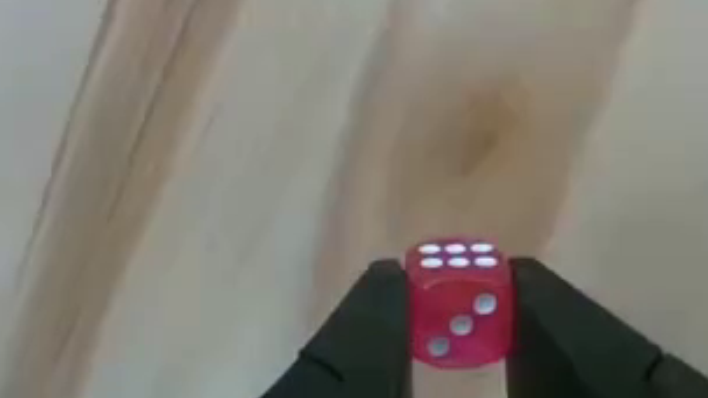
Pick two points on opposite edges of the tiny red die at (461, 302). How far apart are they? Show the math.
Real span ≈ 1.7 cm
Endpoints: (456, 237), (466, 367)
Apparent span = √((466 − 456)² + (367 − 237)²) = 130 px
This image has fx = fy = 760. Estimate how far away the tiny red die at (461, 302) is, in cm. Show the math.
Distance from the camera = focal length × real span / apparent span = 760 × 1.7 / 130 = 9.9 cm
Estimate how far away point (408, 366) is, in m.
0.07
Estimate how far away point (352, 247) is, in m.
0.14
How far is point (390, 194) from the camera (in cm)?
13.4
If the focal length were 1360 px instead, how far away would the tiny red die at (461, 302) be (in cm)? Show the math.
Distance from the camera = focal length × real span / apparent span = 1360 × 1.7 / 130 = 17.8 cm
